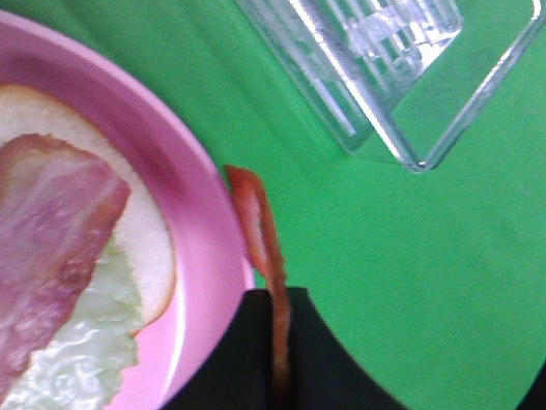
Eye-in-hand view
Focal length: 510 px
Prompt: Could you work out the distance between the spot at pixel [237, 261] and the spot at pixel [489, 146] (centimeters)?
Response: Straight line: 20.8 centimetres.

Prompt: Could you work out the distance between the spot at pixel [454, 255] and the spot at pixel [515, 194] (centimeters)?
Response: Straight line: 7.0 centimetres.

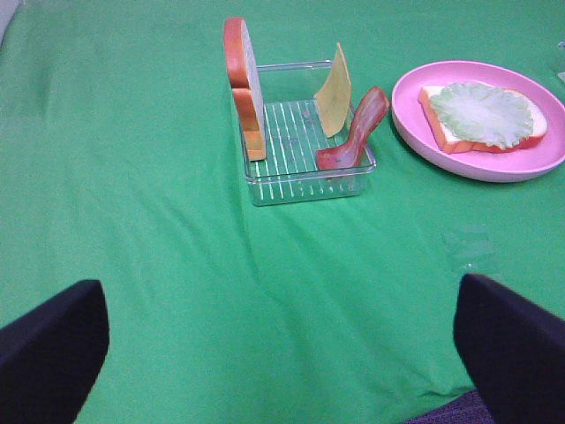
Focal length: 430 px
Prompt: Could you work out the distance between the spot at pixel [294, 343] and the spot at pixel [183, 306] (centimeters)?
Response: Straight line: 10.4 centimetres.

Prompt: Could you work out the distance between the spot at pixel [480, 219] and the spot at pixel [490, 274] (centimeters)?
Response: Straight line: 6.5 centimetres.

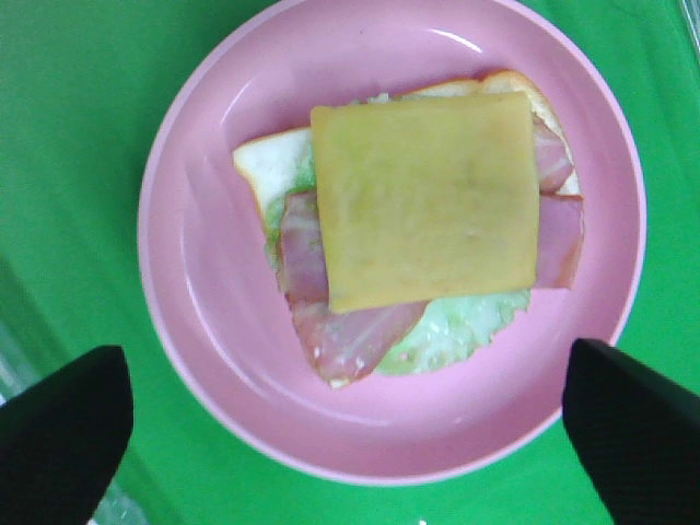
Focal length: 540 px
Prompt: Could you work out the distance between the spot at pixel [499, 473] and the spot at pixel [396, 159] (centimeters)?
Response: Straight line: 17.9 centimetres.

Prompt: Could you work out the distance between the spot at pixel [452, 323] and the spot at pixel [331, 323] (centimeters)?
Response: Straight line: 5.3 centimetres.

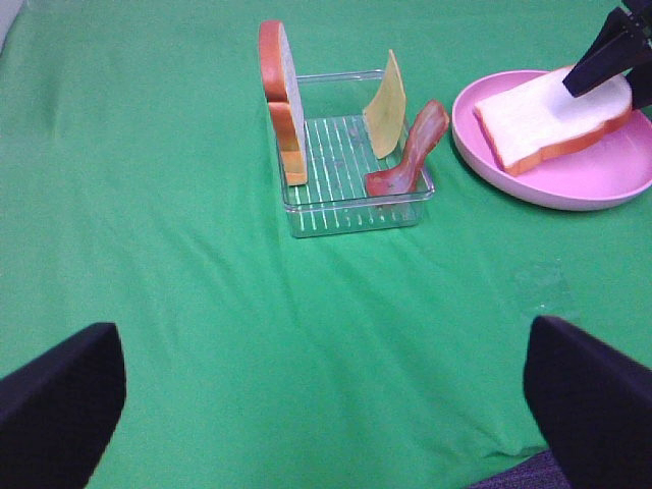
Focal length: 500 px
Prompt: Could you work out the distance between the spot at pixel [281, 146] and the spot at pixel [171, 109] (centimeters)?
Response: Straight line: 18.5 centimetres.

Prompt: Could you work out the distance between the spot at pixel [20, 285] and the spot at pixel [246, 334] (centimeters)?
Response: Straight line: 19.8 centimetres.

